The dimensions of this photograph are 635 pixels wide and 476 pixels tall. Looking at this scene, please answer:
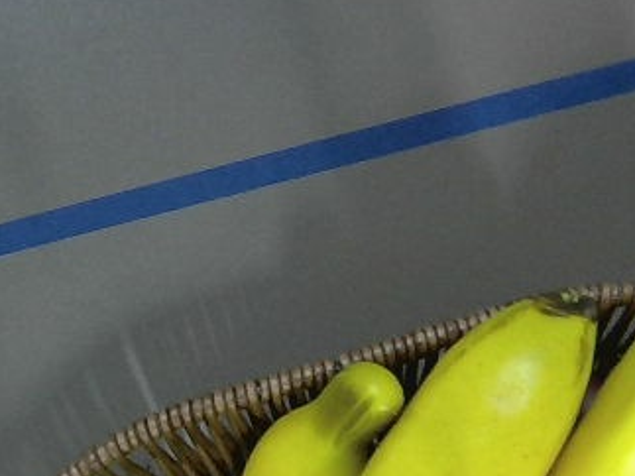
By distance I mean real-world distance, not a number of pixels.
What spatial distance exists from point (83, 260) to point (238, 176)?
5.7cm

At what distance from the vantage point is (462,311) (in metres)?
0.304

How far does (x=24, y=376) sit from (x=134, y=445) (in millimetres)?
61

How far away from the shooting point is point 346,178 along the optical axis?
0.299 m

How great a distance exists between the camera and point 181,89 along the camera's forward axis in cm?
29.2

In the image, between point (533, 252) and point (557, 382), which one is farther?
point (533, 252)

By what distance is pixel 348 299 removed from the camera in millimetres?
299

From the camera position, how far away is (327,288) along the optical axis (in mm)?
298

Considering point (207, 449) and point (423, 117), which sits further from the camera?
point (423, 117)

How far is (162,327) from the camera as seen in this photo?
291 millimetres

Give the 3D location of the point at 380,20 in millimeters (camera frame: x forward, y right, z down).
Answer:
(300, 20, -69)

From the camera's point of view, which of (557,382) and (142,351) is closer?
(557,382)

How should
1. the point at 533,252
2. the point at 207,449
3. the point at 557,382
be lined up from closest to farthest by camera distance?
the point at 557,382, the point at 207,449, the point at 533,252

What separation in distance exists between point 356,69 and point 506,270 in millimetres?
81

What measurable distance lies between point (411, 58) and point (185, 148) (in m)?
0.078

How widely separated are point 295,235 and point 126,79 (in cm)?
7.4

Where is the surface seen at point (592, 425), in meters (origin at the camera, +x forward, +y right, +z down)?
(0.214, 0.063, 0.043)

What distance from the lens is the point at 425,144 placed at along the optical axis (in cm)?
30.2

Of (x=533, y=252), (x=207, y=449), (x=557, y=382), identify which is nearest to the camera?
(x=557, y=382)

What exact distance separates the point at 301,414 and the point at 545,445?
6.4 cm

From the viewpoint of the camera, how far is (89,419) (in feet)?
0.944

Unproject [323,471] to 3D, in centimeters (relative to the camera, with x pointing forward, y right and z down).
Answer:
(23.4, 0.2, 6.0)

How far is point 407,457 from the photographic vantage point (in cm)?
21.4
